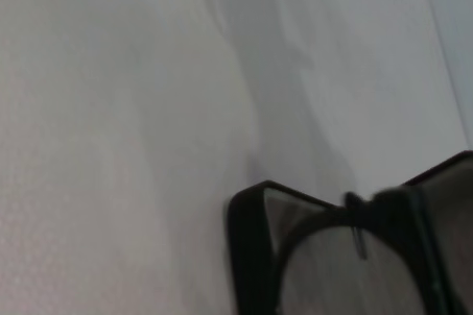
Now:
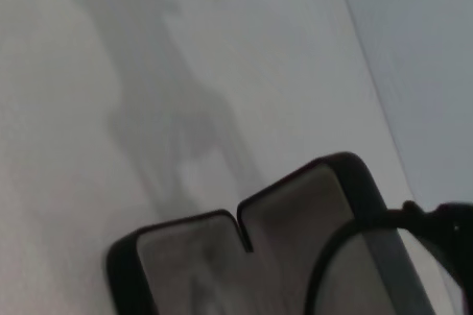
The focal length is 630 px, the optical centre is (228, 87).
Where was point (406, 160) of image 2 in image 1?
out of view
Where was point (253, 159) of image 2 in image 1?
[353, 173]
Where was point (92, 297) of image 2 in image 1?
[211, 245]
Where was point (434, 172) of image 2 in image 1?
out of view
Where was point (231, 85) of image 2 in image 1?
[339, 97]
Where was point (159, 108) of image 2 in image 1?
[278, 94]
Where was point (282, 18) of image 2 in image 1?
[385, 53]
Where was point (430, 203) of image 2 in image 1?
out of view
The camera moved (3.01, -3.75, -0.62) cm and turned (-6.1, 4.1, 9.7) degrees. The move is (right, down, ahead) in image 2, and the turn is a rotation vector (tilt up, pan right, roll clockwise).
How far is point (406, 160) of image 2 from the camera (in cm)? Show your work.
Same point in image 1: out of view, so can't triangulate
Estimated depth ≈ 51.6 cm
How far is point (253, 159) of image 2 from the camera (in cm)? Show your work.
Same point in image 1: (353, 173)
Lens distortion: small
Without the rotation = (353, 173) rotated by (6.1, -4.1, -9.7) degrees = (313, 87)
Shift in y = 87 − 159 = -72 px
Pixels from centre = 87 − 87 = 0 px
Depth = (focal length × move down − pixels from centre × move ahead) / shift = (630 × (-3.75) − 0 × (-0.62)) / (-72) = (-2362.5 − 0) / (-72) = -2362.5 / (-72) = 32.8 cm
